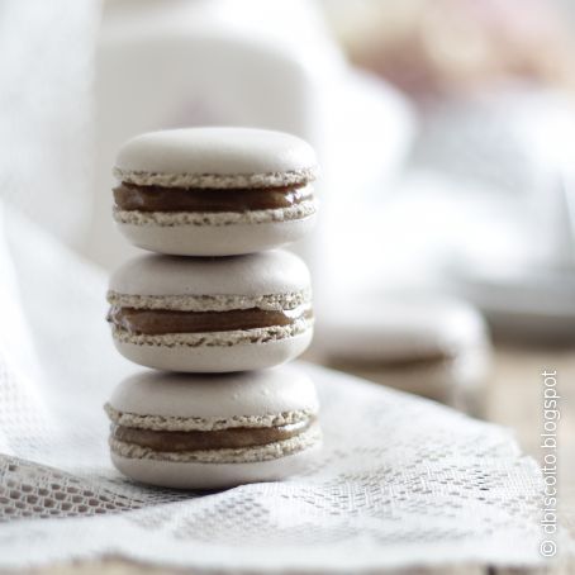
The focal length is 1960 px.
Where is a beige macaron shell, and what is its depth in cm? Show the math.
Pixel: (215, 394)
Endpoints: (112, 397), (314, 391)
Size in pixels = √((314 − 112)² + (397 − 391)²) = 202 px
Actual size ≈ 4.5 cm
Distance from the camera = focal length × actual size ÷ size in pixels = 1960 × 4.5 ÷ 202 = 43.7 cm
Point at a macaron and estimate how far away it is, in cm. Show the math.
Pixel: (214, 427)
Endpoints: (110, 432), (315, 422)
Size in pixels = √((315 − 110)² + (432 − 422)²) = 205 px
Actual size ≈ 4.6 cm
Distance from the camera = focal length × actual size ÷ size in pixels = 1960 × 4.6 ÷ 205 = 44.0 cm
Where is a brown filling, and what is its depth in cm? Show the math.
Pixel: (199, 321)
Endpoints: (110, 321), (310, 315)
Size in pixels = √((310 − 110)² + (321 − 315)²) = 200 px
Actual size ≈ 4.4 cm
Distance from the camera = focal length × actual size ÷ size in pixels = 1960 × 4.4 ÷ 200 = 43.1 cm
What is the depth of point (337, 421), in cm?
50.1
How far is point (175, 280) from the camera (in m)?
0.429
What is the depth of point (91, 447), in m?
0.482
